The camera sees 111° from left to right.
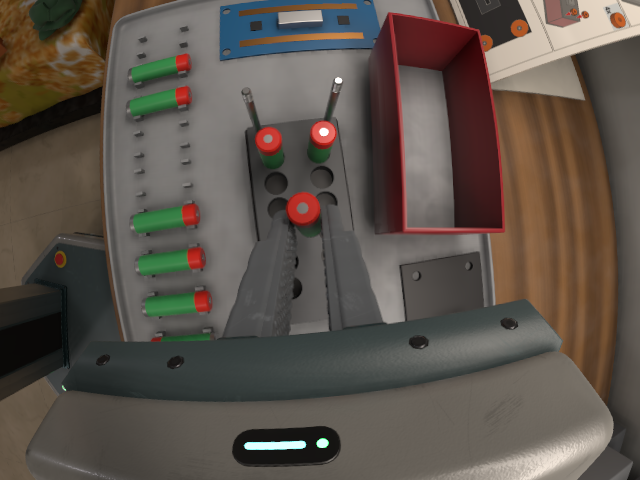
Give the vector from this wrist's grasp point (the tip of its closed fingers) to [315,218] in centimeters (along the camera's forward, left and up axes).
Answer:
(-3.4, -0.5, 0.2)

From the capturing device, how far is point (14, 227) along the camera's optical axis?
0.956 m

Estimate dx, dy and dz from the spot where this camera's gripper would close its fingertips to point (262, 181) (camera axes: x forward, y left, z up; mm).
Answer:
(55, 39, 38)

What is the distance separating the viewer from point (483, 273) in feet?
0.983

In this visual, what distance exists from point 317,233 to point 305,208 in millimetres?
55

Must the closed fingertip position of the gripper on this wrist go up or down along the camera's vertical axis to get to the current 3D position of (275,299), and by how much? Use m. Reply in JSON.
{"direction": "down", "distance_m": 0.030}

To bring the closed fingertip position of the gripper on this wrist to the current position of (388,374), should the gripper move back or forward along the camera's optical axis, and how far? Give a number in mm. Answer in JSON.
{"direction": "back", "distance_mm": 145}

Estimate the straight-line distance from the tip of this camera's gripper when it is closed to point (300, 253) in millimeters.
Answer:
61

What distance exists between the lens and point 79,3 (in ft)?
1.984

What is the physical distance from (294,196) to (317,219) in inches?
0.70

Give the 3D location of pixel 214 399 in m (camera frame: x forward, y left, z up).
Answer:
(0.063, 0.023, -0.034)

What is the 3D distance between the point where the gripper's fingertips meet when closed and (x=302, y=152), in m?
0.086

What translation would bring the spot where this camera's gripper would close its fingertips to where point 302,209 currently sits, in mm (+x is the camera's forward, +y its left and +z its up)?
(-35, 2, 7)

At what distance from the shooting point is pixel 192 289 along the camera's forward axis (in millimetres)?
279

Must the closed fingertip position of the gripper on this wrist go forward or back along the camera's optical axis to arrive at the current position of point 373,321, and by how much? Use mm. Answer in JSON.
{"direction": "back", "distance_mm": 112}

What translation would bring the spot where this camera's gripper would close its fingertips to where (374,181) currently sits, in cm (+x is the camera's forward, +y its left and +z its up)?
(8.0, -5.6, 4.3)

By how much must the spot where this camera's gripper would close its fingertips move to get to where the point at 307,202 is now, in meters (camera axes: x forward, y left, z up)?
(-0.034, -0.001, 0.011)

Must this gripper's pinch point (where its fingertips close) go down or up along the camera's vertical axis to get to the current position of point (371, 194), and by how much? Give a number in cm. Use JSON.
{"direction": "up", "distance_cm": 3.2}

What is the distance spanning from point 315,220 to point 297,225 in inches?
0.41

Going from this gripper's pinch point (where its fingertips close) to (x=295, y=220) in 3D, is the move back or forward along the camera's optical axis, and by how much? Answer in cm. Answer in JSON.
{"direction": "back", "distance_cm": 3.5}
